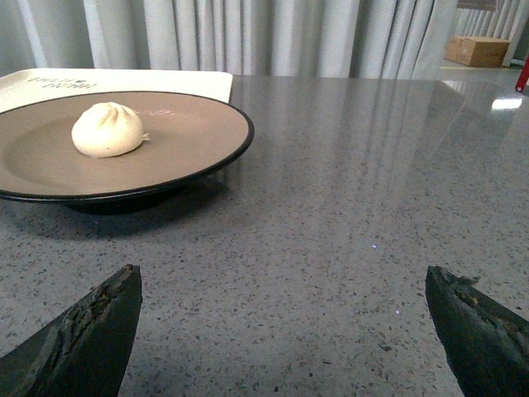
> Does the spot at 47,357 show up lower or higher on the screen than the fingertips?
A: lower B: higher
A
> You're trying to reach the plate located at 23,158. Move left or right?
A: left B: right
A
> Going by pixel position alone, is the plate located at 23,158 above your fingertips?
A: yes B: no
A
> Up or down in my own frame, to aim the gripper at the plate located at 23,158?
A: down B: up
A
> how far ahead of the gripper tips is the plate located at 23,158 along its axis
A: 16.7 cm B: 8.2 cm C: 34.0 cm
A
